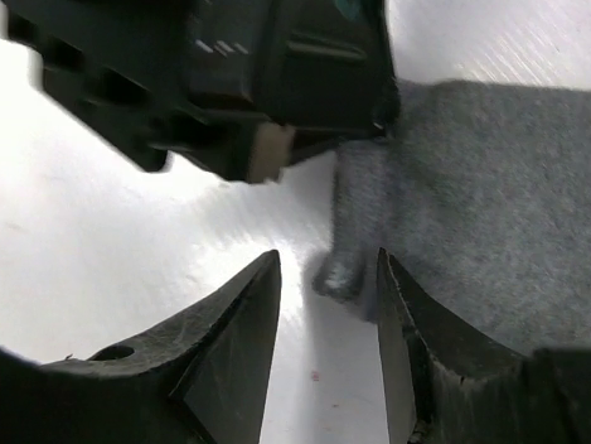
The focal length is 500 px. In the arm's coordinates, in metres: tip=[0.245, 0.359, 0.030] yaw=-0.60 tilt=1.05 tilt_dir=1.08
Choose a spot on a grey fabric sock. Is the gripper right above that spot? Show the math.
Grey fabric sock: at (565, 218)
Spot straight below the gripper: (338, 267)
Error right in the image ≈ 0.073 m
Error up in the image ≈ 0.015 m
Image right, in the arm's axes = (cos(yaw), sin(yaw)) = (cos(-0.60), sin(-0.60)) = (0.825, -0.565)
Image up, in the arm's axes = (-sin(yaw), cos(yaw)) = (0.565, 0.825)
Move = error right * image right + error up * image up = 0.073 * (0.825, -0.565) + 0.015 * (0.565, 0.825) = (0.069, -0.029) m
Target = tip + move = (0.245, 0.359) + (0.069, -0.029) = (0.314, 0.330) m
Distance to move = sqrt(0.069^2 + (-0.029)^2) = 0.075 m
Lined up (within 0.02 m)? 0.075 >= 0.02, so no
